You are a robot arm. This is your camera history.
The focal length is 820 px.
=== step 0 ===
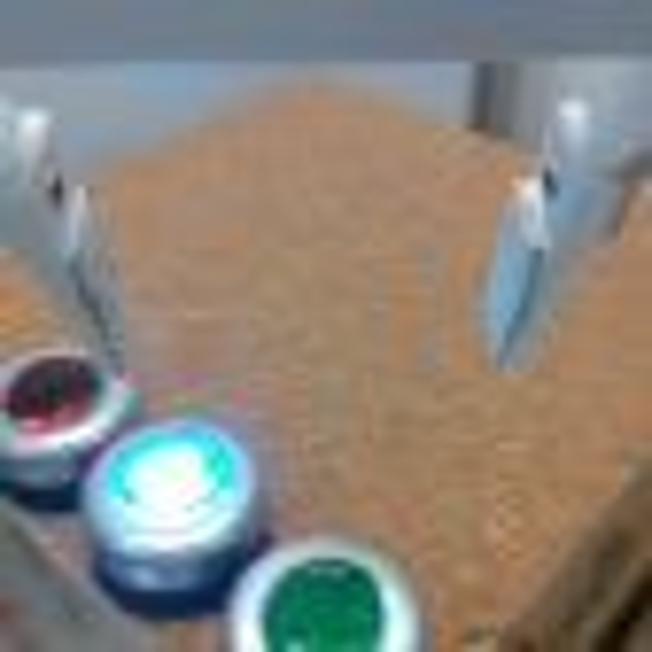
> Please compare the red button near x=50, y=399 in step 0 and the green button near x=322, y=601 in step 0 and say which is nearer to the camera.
green button
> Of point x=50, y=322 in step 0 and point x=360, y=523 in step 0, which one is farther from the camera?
point x=50, y=322 in step 0
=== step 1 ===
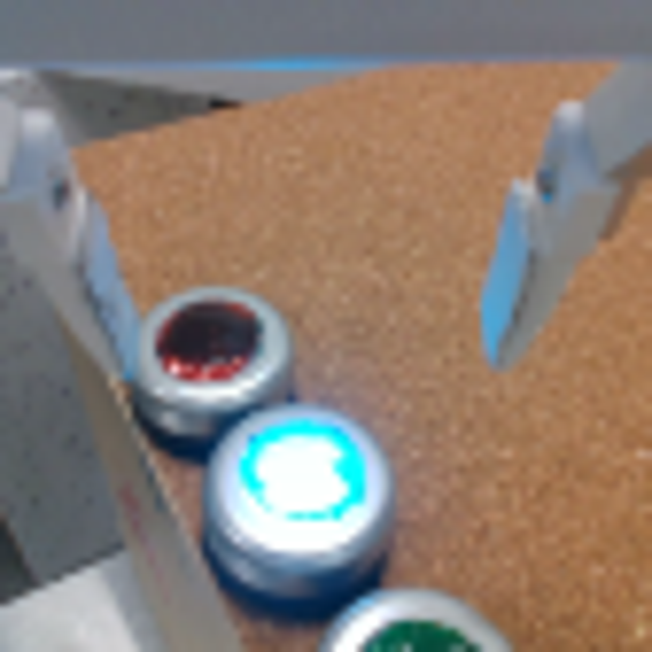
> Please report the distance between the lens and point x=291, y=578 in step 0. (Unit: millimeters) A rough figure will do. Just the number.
280
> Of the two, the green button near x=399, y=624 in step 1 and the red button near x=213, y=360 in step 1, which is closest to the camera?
green button
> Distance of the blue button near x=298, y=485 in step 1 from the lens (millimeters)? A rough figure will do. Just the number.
279
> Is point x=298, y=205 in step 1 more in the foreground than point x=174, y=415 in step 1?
No.
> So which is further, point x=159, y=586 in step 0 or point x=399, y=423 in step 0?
point x=399, y=423 in step 0
